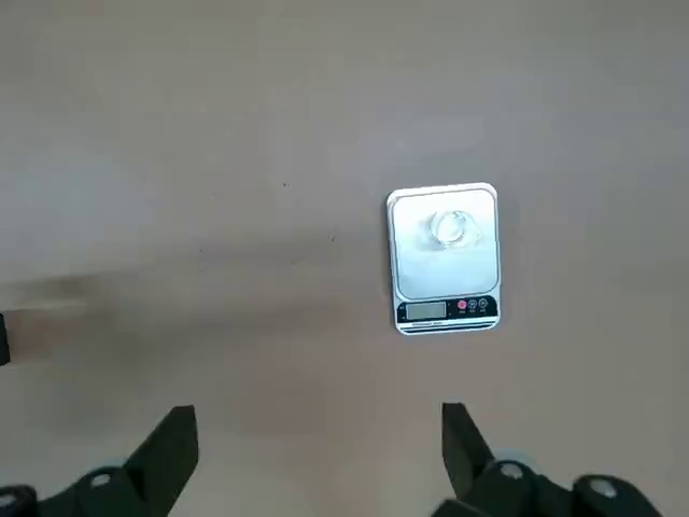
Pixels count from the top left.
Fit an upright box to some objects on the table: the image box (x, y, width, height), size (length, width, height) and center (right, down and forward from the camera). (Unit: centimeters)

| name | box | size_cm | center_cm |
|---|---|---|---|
| silver digital scale | [388, 183, 113, 151] | [20.2, 14.6, 3.5] | [13.7, 0.4, 57.1] |

